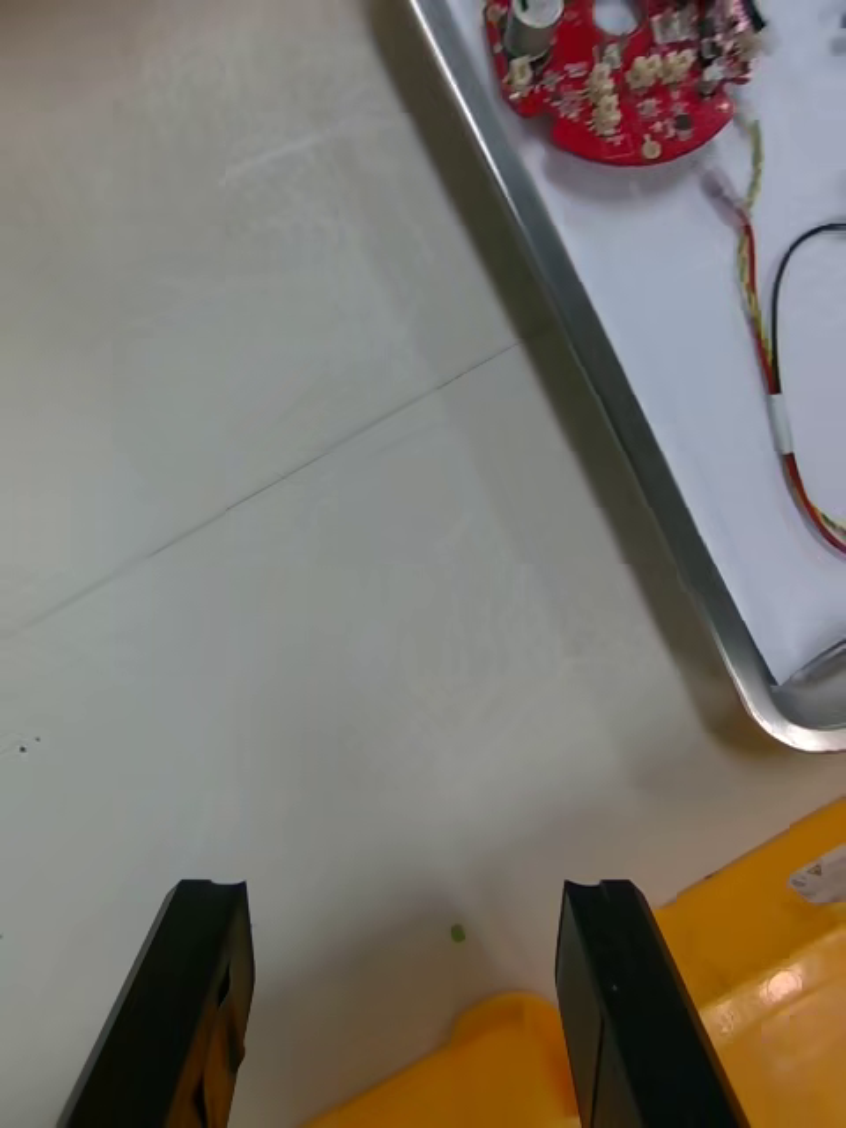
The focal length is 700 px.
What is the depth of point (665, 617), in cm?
27.0
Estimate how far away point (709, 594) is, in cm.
25.6
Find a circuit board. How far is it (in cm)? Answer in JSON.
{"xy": [615, 80], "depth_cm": 22.8}
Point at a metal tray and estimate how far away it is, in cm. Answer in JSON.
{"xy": [598, 379], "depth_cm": 24.5}
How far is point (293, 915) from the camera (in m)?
0.268
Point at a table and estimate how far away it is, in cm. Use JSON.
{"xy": [265, 527], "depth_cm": 24.8}
